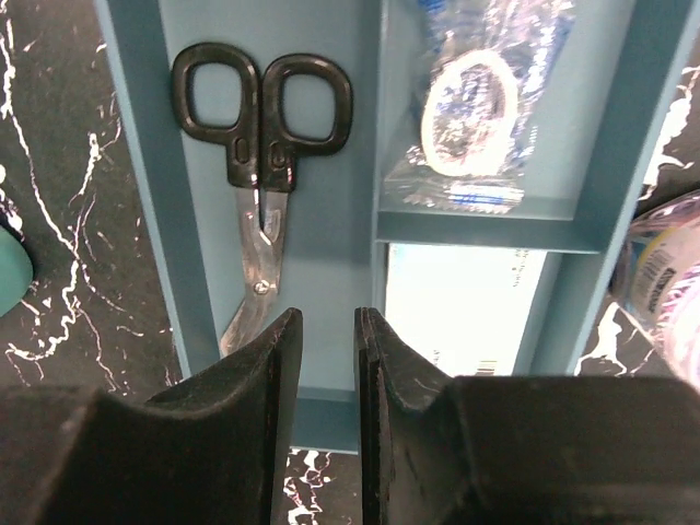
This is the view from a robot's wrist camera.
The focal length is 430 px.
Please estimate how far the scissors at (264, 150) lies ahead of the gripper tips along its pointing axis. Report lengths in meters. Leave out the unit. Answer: 0.047
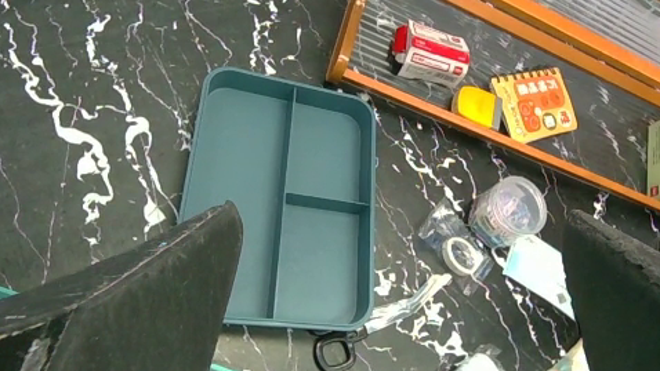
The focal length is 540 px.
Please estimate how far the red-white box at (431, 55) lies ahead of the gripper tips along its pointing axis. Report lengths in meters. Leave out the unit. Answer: 0.358
